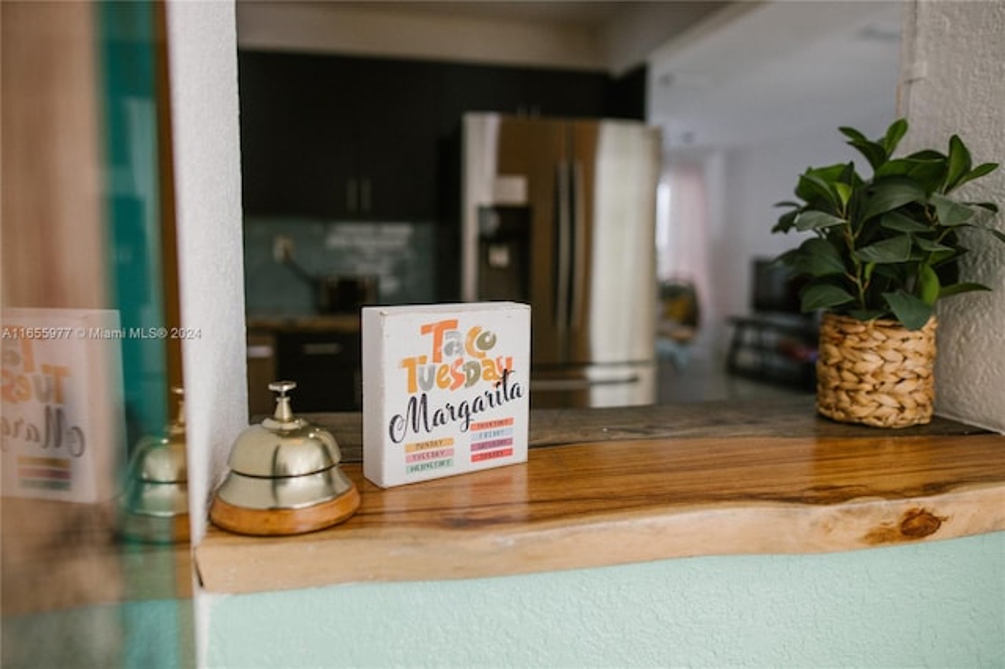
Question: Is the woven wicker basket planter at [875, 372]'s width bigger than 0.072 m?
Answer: yes

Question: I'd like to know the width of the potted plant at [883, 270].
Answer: I'd say 0.24 m.

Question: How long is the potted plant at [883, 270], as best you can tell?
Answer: I'd put the potted plant at [883, 270] at 0.34 m.

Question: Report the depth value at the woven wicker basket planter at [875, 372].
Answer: 1.20 m.

